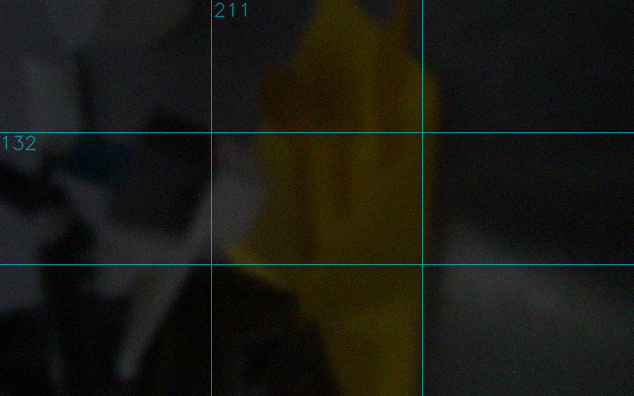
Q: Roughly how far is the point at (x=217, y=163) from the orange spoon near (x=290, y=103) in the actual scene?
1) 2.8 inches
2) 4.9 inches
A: 1)
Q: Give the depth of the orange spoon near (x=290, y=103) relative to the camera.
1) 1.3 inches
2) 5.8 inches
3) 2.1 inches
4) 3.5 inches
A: 2)
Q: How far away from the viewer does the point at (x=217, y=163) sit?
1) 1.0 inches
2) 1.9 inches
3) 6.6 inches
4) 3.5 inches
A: 4)
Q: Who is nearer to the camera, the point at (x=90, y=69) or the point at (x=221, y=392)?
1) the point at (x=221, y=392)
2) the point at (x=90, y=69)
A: 1)
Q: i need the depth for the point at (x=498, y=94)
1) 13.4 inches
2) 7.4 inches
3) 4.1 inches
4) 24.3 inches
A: 3)
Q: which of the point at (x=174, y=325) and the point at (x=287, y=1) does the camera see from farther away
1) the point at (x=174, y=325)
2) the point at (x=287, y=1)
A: 2)
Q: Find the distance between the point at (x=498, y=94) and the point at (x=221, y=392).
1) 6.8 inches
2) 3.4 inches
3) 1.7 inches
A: 1)
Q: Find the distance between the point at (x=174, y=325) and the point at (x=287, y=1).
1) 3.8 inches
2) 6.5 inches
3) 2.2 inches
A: 2)
